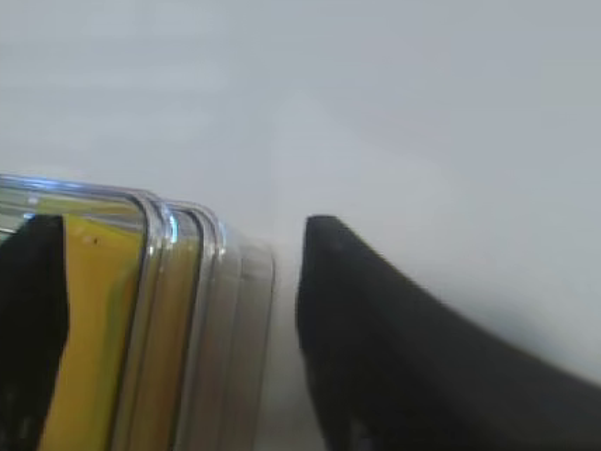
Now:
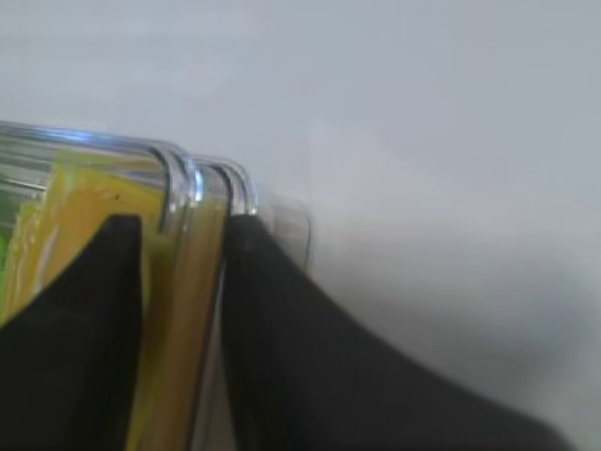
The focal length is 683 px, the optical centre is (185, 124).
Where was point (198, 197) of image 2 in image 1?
[173, 239]
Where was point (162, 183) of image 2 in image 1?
[140, 227]
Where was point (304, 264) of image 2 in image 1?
[269, 300]
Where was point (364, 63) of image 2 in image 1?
[319, 114]
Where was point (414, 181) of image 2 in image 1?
[367, 221]
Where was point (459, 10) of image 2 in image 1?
[401, 66]
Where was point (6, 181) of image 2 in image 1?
out of view
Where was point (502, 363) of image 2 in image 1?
hidden
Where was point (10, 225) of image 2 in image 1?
out of view
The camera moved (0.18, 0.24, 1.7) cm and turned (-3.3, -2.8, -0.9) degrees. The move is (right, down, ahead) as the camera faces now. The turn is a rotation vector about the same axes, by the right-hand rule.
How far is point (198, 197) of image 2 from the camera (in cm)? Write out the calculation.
Same point in image 1: (173, 239)
Lens distortion: small
With the camera's turn undone = (173, 239) rotated by (3.3, 2.8, 0.9) degrees = (205, 199)
Parallax in x = 205 - 198 = 7 px, too small to triangulate
Depth: about 14.0 cm
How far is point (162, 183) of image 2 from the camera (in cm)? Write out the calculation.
Same point in image 1: (140, 227)
Lens distortion: small
With the camera's turn undone = (140, 227) rotated by (3.3, 2.8, 0.9) degrees = (172, 186)
Parallax in x = 172 - 162 = 10 px
Pixels from centre = 172 - 185 = -13 px
Depth = (focal length * move right - pixels from centre * move ahead) / parallax = (683 * 0.18 - (-13) * 1.7) / 10 = (122.94 - (-22.1)) / 10 = 145.04 / 10 = 14.5 cm
